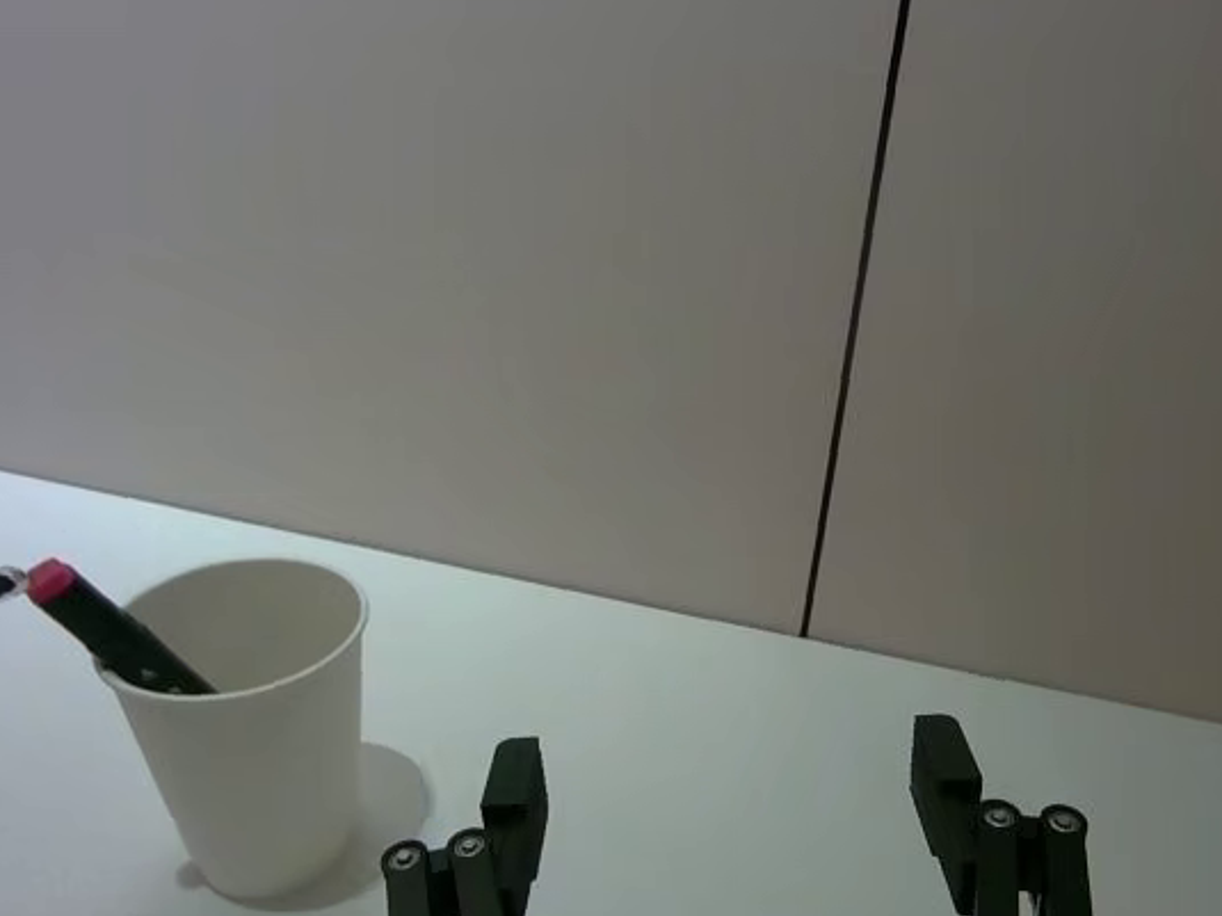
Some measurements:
**Exceeds 40 millimeters in width: the cup at pixel (238, 732)? Write 1 for yes and 0 for no.**
1

**I'd like the real length of the cup at pixel (238, 732), please. Give it in mm.**
128

**Give me the depth of the cup at pixel (238, 732). Give it in mm.**
297

